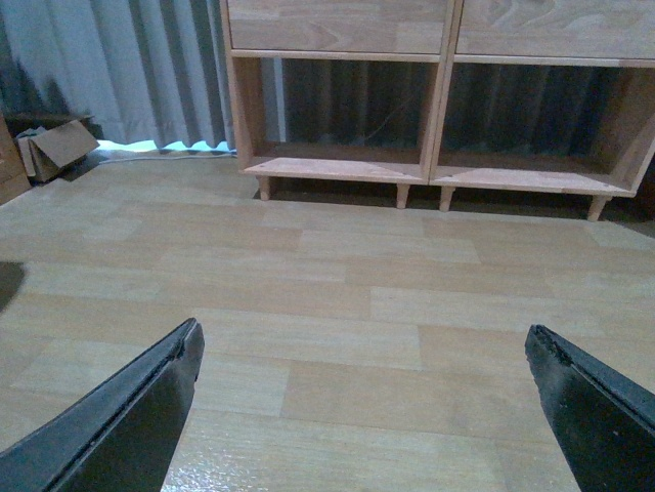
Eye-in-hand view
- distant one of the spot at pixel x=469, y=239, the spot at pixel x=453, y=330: The spot at pixel x=469, y=239.
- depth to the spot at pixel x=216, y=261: 1045 mm.
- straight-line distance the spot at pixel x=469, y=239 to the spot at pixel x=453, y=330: 412 mm.
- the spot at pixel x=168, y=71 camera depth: 1561 mm.
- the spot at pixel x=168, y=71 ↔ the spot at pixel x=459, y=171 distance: 1152 mm.
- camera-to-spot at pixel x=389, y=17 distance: 1044 mm.
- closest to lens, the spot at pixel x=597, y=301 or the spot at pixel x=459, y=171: The spot at pixel x=597, y=301.
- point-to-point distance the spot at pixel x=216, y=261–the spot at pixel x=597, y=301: 917 mm.
